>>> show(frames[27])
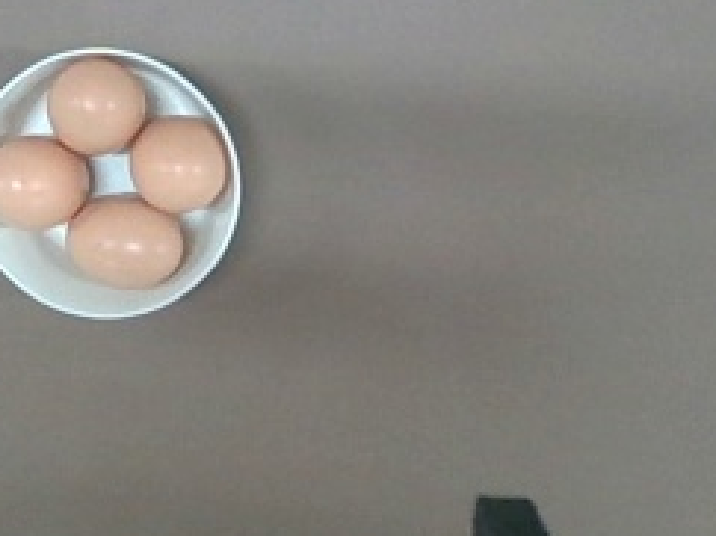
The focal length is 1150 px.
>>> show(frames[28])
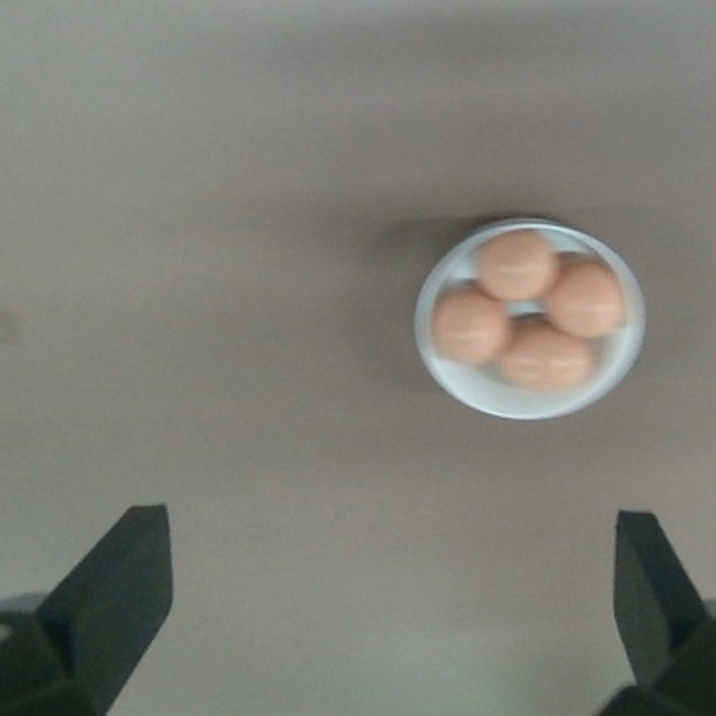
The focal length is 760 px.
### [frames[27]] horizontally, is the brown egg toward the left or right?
left

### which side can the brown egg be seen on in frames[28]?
right

